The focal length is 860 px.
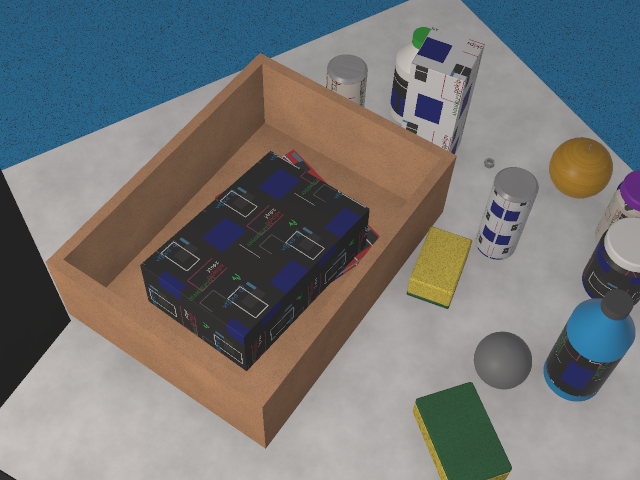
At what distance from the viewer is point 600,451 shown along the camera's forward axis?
98.1 centimetres

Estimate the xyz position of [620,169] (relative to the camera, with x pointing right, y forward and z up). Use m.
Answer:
(0.420, 1.206, 0.098)

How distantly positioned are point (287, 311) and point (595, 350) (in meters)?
0.337

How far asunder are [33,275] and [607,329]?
1.886ft

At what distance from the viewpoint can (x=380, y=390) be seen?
3.333 ft

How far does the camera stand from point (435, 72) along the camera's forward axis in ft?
3.403

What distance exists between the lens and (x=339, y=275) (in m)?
1.096

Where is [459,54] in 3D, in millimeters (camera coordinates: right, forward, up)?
(170, 1052, 226)

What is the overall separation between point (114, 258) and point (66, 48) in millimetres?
1691

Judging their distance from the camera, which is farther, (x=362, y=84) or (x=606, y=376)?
(x=362, y=84)

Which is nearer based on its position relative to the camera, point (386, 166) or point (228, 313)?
point (228, 313)

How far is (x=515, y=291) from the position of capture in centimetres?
109.4

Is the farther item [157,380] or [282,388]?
[157,380]

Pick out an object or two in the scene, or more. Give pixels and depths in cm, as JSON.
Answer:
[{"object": "sponge", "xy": [461, 435], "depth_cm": 95.2}]

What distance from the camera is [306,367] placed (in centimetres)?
94.6

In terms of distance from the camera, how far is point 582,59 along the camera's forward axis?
2.590 metres

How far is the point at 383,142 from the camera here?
1.103 metres

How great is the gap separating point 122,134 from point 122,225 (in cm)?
22.9
